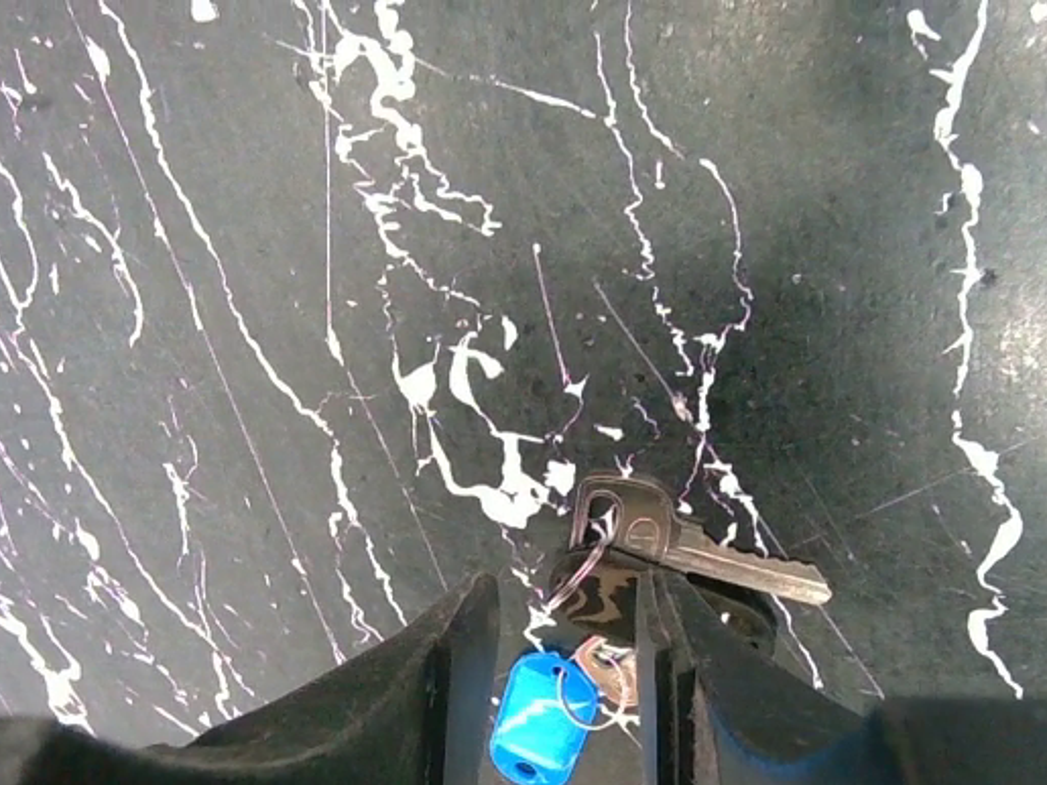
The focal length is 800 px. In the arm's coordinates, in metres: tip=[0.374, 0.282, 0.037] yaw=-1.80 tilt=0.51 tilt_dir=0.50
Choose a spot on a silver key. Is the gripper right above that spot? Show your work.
Silver key: pixel (651, 529)
Going straight down, the gripper lands at: (591, 547)
Gap right in the picture ≈ 0.010 m
Gap up in the picture ≈ 0.003 m
Picture right, in the arm's axes = (cos(yaw), sin(yaw)) = (cos(-1.80), sin(-1.80)) = (-0.227, -0.974)
Picture up, in the arm's axes = (-sin(yaw), cos(yaw)) = (0.974, -0.227)
Move = gap right × picture right + gap up × picture up = 0.010 × (-0.227, -0.974) + 0.003 × (0.974, -0.227) = (0.001, -0.010) m
Goal = tip + move = (0.374, 0.282) + (0.001, -0.010) = (0.375, 0.272) m
Distance to move = √(0.001² + (-0.010)²) = 0.010 m
Lined up (within 0.02 m)? 0.010 < 0.02, so yes
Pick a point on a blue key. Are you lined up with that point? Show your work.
Blue key: pixel (537, 741)
Going straight down, the gripper lands at: (591, 547)
Gap right in the picture ≈ -0.014 m
Gap up in the picture ≈ -0.062 m
Picture right, in the arm's axes = (cos(yaw), sin(yaw)) = (cos(-1.80), sin(-1.80)) = (-0.227, -0.974)
Picture up, in the arm's axes = (-sin(yaw), cos(yaw)) = (0.974, -0.227)
Move = gap right × picture right + gap up × picture up = -0.014 × (-0.227, -0.974) + (-0.062) × (0.974, -0.227) = (-0.057, 0.028) m
Goal = tip + move = (0.374, 0.282) + (-0.057, 0.028) = (0.317, 0.310) m
Distance to move = √((-0.057)² + 0.028²) = 0.064 m
Lined up (within 0.02 m)? 0.064 ≥ 0.02, so no
